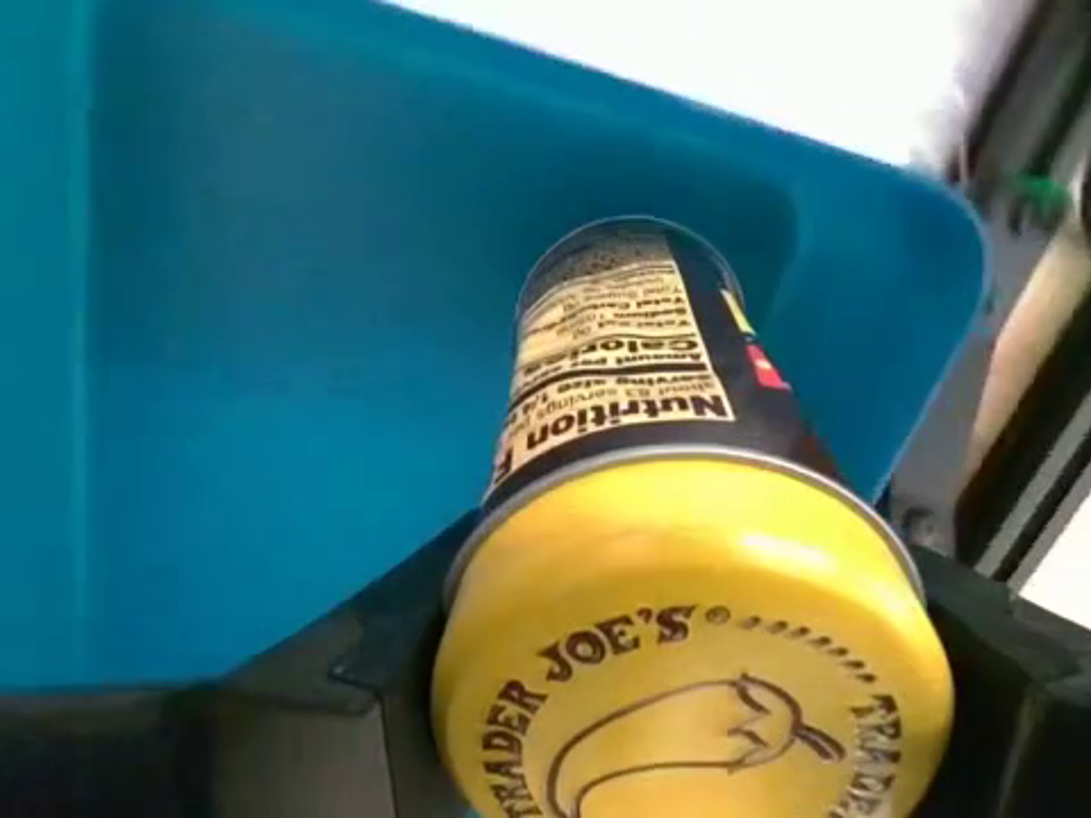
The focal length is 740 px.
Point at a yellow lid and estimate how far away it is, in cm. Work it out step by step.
Location: (689, 666)
Endpoints: (444, 638), (935, 638)
Span in pixels = 935 - 444 = 491 px
Actual span ~ 4.3 cm
Depth = focal length * actual span / span in pixels = 740 * 4.3 / 491 = 6.5 cm
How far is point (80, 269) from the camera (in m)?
0.18
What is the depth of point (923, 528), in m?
0.18
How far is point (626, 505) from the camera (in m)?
0.06
